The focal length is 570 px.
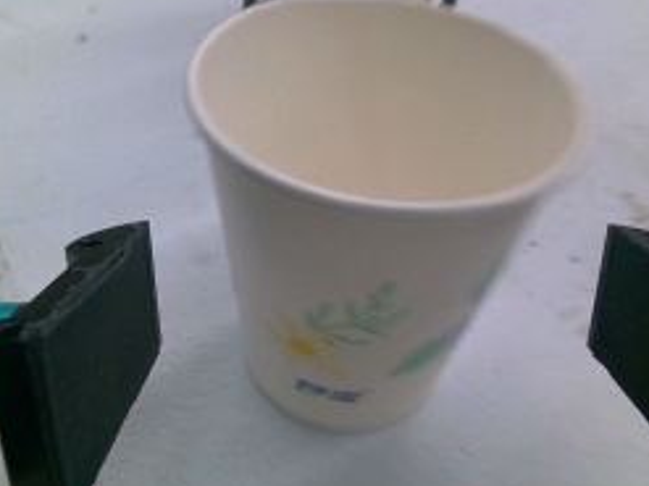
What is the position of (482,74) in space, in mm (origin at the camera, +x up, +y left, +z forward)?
(36, -33, 122)

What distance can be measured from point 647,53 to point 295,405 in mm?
295

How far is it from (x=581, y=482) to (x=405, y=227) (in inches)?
3.63

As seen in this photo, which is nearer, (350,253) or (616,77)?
(350,253)

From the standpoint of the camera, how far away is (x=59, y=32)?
0.910 feet

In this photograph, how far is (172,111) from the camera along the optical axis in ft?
0.77

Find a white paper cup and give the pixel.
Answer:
(384, 198)

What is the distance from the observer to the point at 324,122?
0.434 feet

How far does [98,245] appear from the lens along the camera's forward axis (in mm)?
91

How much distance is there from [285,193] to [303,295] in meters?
0.03

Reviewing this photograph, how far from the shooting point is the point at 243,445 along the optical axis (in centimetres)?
13.4

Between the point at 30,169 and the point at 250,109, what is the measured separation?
12.1 cm

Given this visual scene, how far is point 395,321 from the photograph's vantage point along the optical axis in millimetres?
105

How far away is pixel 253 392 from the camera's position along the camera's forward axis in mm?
145

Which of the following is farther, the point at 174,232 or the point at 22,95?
the point at 22,95

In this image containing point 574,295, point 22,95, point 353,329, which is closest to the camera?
point 353,329

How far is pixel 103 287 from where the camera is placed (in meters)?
0.08

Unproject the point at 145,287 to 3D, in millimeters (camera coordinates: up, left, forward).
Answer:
(-8, 31, 97)
